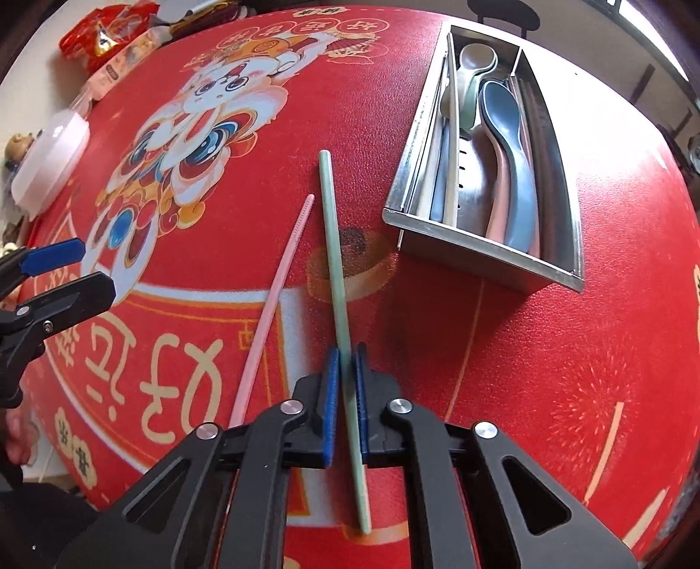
> Check whether the distance from the camera to the spot at column 187, row 126 exceeds 0.08 m.
yes
> Of the spot at column 319, row 160 and the spot at column 386, row 210, which sits deeper in the scene? Tell me briefly.
The spot at column 319, row 160, I'd say.
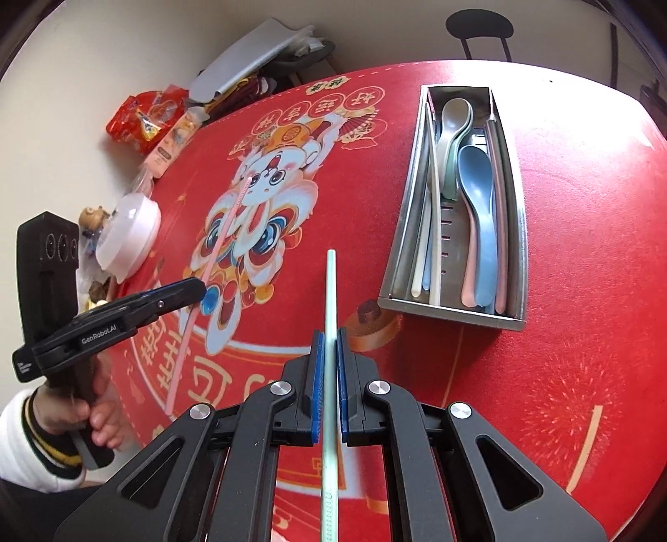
> Check whether the distance from the camera to the spot at column 229, row 266 exceeds 0.4 m.
no
> Of the spot at column 364, row 302 and the spot at column 515, row 275, which sits deeper in the scene? Tell me briefly.
The spot at column 364, row 302, I'd say.
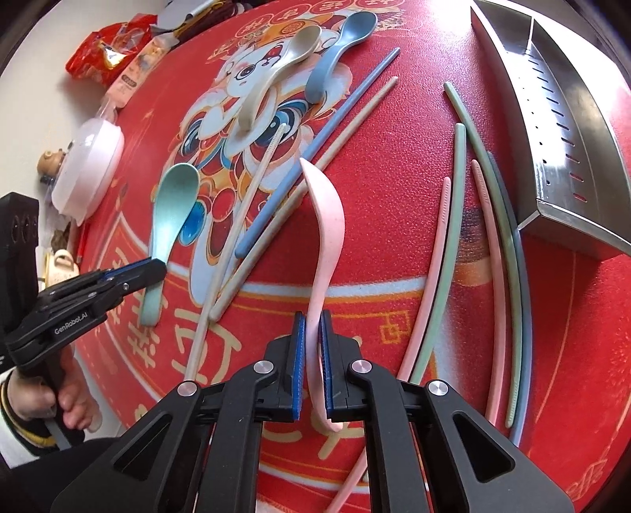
> Check whether the distance from the camera to the spot at column 347, row 216 exceeds 0.3 m.
no
> Of the spot at column 195, row 239 and the spot at column 210, row 369, which sits deeper in the scene? Tell me briefly.
The spot at column 195, row 239, I'd say.
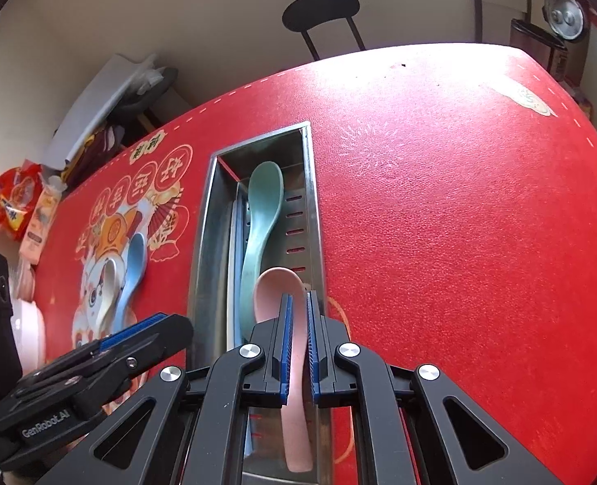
> Check whether the distance from the camera to the spot at column 487, row 389 exceeds 0.2 m.
no
> Of the spot at column 364, row 294 and the spot at column 358, row 364, which sits deeper in the scene? Tell me briefly.
The spot at column 364, row 294, I'd say.
